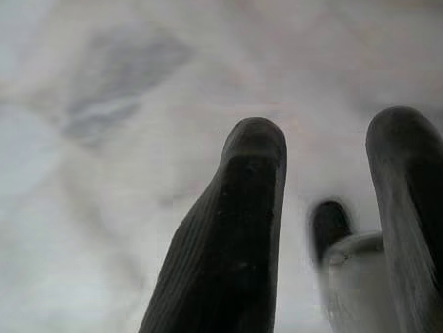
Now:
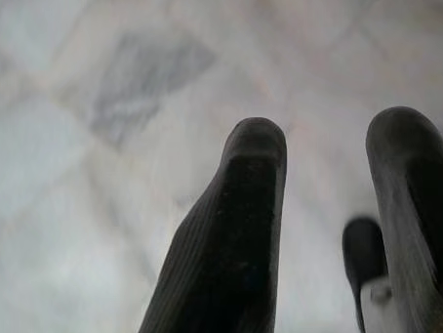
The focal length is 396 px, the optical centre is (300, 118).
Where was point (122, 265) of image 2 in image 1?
[108, 272]
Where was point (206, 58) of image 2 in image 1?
[181, 52]
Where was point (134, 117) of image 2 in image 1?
[110, 118]
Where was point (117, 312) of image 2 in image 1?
[106, 321]
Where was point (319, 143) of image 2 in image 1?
[303, 130]
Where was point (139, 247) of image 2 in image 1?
[124, 252]
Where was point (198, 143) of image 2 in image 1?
[179, 139]
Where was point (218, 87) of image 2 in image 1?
[195, 81]
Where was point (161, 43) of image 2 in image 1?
[134, 41]
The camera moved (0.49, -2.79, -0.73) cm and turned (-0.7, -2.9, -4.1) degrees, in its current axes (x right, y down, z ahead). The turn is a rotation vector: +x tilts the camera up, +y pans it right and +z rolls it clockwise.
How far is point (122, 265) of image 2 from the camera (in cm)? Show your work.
Same point in image 1: (108, 272)
Lens distortion: small
With the camera's turn undone = (108, 272) rotated by (0.7, 2.9, 4.1) degrees = (123, 250)
Disparity in y = 250 - 265 = -15 px
Pixels from centre = 250 - 118 = 132 px
Depth = (focal length * move down - pixels from centre * move ahead) / disparity = (396 * (-2.79) - 132 * (-0.73)) / (-15) = (-1104.84 - (-96.36)) / (-15) = -1008.48 / (-15) = 67.2 cm
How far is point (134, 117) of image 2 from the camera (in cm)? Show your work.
Same point in image 1: (110, 118)
Lens distortion: small
With the camera's turn undone = (110, 118) rotated by (0.7, 2.9, 4.1) degrees = (135, 101)
Disparity in y = 101 - 117 = -16 px
Pixels from centre = 101 - 118 = -17 px
Depth = (focal length * move down - pixels from centre * move ahead) / disparity = (396 * (-2.79) - (-17) * (-0.73)) / (-16) = (-1104.84 - 12.41) / (-16) = -1117.25 / (-16) = 69.8 cm
